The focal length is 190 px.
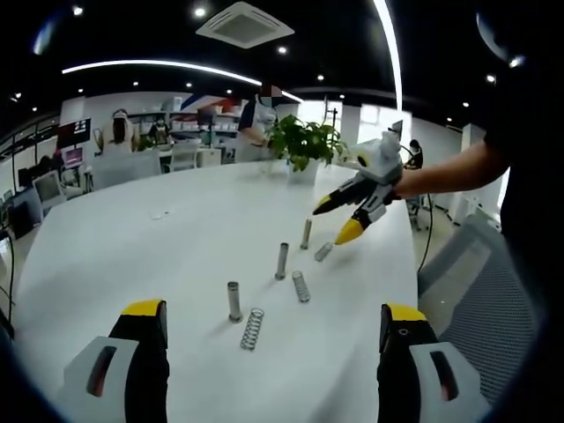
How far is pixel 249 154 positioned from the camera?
1.559 m

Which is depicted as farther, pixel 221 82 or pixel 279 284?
pixel 221 82

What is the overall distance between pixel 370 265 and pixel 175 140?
5102 mm

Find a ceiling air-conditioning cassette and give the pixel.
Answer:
(245, 25)

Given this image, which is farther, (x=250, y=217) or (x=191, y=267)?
(x=250, y=217)

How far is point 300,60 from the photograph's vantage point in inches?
117.92

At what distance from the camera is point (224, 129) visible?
4794 mm

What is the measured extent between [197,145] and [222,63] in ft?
8.150

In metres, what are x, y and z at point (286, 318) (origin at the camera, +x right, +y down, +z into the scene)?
(0.009, 0.119, 0.200)

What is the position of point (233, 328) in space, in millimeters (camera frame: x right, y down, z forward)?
(-51, 123, 179)

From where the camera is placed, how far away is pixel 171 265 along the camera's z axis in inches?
10.23

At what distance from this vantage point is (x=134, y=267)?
0.235 meters

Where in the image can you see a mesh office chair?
(471, 290)

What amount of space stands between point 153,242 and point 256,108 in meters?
1.394

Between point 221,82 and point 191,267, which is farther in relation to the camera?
point 221,82

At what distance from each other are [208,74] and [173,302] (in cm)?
554.3

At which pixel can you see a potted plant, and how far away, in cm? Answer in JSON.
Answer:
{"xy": [305, 144], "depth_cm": 80.9}

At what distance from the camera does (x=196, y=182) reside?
29.66 inches

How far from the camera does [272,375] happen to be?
0.130 m

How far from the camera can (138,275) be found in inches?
8.74
